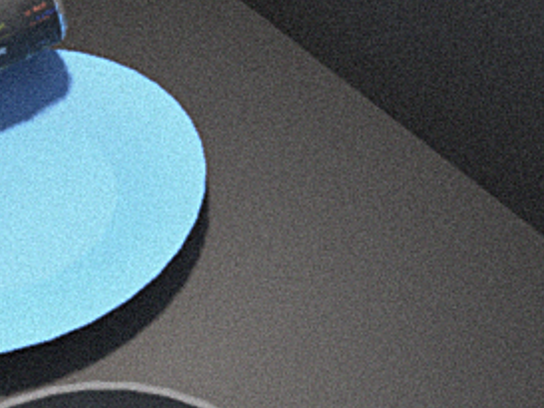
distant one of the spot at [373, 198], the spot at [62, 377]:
the spot at [373, 198]
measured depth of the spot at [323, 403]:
0.38 meters
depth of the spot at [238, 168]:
0.48 meters
